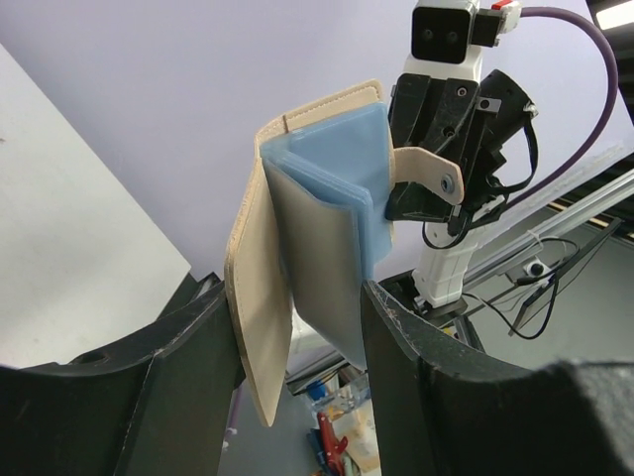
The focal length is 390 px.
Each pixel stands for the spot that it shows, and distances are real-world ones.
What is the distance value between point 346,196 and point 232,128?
66.1cm

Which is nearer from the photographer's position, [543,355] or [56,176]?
[56,176]

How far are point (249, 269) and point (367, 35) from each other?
70.4 cm

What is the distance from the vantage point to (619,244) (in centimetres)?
356.1

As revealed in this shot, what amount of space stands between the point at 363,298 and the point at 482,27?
234 millimetres

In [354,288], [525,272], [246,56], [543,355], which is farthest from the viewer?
[543,355]

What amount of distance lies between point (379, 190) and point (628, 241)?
4.40 m

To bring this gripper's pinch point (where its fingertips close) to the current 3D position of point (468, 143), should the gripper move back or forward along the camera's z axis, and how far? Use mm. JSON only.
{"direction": "forward", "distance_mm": 141}

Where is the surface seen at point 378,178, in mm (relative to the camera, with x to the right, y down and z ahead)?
(35, -35, 213)

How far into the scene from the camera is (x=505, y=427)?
4.2 cm

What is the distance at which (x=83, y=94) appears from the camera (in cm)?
69.6

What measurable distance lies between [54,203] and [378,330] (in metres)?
0.57

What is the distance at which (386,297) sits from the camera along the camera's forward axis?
12.1cm

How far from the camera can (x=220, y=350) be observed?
11.4cm

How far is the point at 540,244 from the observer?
754 mm

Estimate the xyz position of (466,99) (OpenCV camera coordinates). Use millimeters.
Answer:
(103, -97, 264)

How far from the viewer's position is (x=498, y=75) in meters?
0.33

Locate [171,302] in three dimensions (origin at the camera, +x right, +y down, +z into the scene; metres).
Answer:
(-0.239, 0.101, 0.648)

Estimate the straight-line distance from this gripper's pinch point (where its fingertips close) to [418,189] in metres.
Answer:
0.13

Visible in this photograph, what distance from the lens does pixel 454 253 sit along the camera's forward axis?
0.50 meters

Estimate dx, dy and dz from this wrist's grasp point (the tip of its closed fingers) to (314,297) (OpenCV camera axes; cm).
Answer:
(0.5, 0.7, 2.1)

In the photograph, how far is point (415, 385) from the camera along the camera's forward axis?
0.222 feet

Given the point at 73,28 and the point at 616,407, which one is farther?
the point at 73,28

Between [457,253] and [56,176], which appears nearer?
[457,253]

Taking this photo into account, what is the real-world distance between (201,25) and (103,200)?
349mm

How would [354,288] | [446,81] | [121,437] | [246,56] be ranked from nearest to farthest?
[121,437], [354,288], [446,81], [246,56]

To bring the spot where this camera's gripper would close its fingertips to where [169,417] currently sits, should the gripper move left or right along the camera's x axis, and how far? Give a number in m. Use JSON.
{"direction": "left", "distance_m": 0.024}
